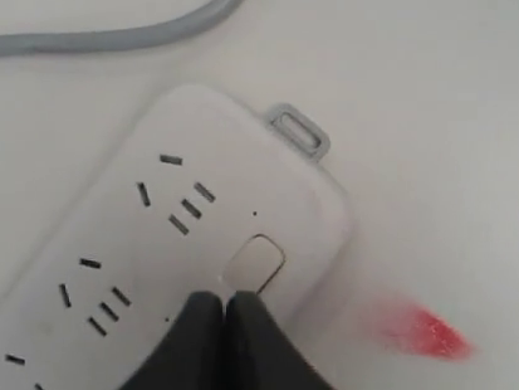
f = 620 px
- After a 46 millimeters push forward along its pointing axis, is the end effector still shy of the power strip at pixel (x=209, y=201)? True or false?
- True.
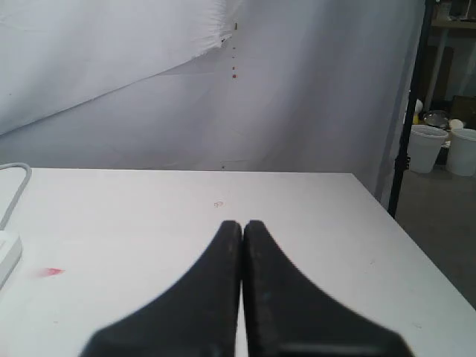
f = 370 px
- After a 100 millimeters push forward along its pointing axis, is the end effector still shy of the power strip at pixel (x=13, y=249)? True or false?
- True.
